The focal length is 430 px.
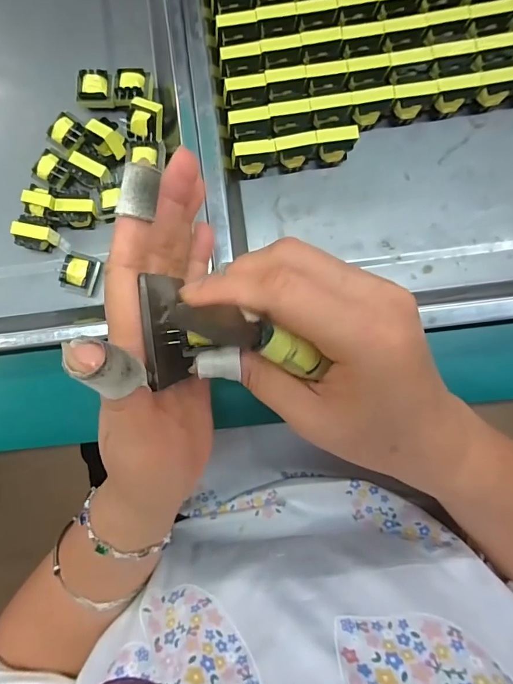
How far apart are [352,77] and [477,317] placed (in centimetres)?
15.7

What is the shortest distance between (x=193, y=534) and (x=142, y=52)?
335 mm

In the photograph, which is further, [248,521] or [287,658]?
[248,521]

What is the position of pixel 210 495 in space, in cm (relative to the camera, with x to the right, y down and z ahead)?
(-4.3, 11.9, 35.0)

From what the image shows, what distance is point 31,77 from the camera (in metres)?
0.258

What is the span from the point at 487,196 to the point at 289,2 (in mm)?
169

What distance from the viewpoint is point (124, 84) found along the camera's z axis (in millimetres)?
244

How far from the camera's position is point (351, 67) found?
25.2 cm

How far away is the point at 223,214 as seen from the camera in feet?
0.820

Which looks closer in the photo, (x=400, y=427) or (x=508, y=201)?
(x=400, y=427)

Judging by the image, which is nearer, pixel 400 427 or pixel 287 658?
pixel 400 427

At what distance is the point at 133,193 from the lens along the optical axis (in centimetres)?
15.5

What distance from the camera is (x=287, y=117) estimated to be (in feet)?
0.823

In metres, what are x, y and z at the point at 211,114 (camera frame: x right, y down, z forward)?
(-0.031, -0.142, 0.250)

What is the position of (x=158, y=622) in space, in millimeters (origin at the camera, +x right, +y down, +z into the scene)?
(-58, 150, 240)

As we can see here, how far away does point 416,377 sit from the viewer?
172mm

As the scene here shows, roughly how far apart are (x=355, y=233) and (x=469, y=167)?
81 mm

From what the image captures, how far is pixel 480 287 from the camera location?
10.84 inches

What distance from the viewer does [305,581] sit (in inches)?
10.23

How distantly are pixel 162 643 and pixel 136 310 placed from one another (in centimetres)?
18.1

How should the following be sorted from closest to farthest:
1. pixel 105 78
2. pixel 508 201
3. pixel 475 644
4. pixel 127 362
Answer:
pixel 127 362, pixel 475 644, pixel 105 78, pixel 508 201

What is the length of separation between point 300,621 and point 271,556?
0.045 m

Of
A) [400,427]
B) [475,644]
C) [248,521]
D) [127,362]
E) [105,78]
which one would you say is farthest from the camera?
[248,521]
